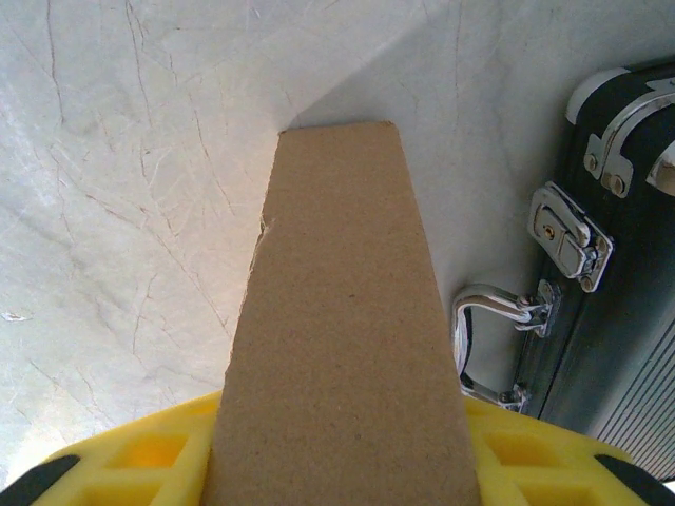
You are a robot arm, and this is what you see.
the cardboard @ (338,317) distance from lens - 3.1 inches
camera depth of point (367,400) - 2.6 inches
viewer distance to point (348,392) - 2.7 inches
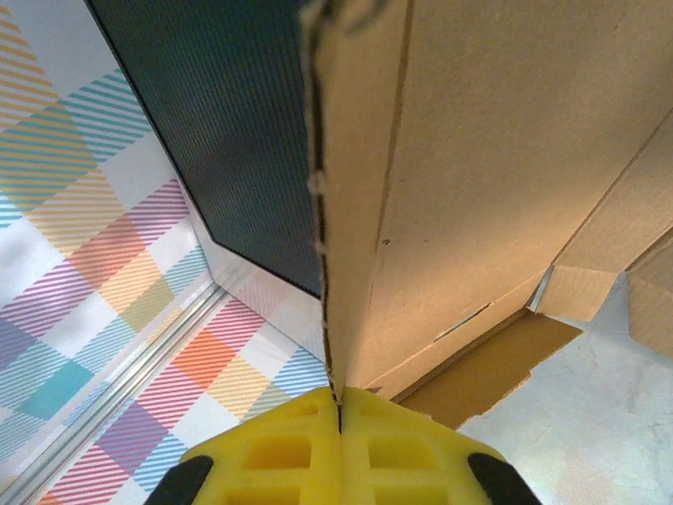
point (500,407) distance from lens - 17.8 inches
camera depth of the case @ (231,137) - 10.3 inches
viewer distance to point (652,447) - 13.2 inches
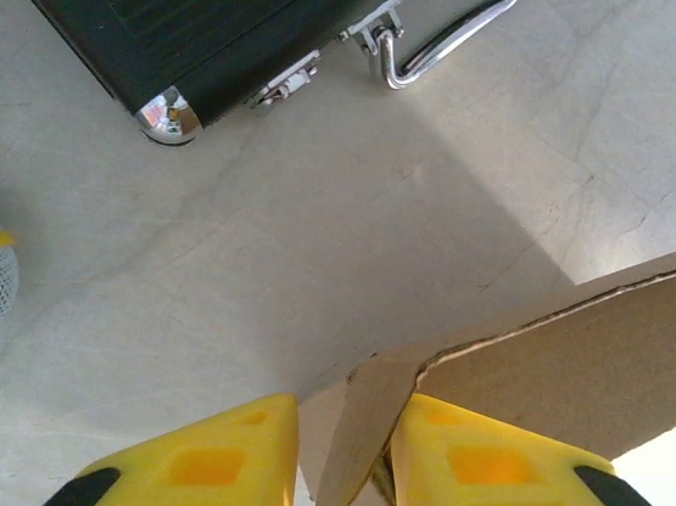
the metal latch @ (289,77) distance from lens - 6.5 inches
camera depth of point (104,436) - 8.2 inches
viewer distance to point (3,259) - 6.3 inches
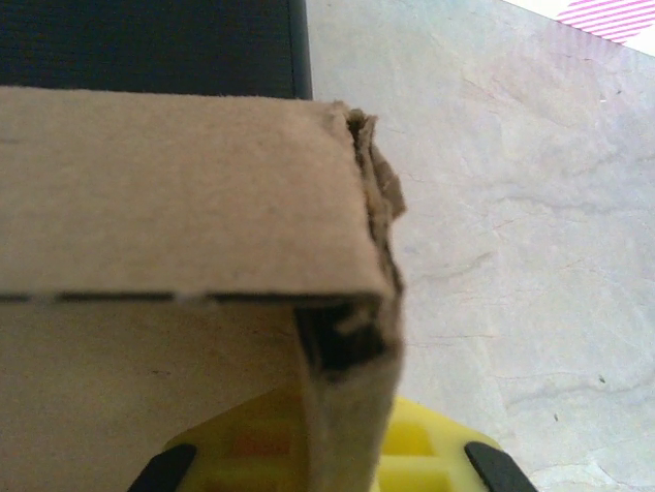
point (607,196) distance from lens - 15.5 inches
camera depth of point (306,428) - 2.7 inches
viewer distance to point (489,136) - 14.2 inches
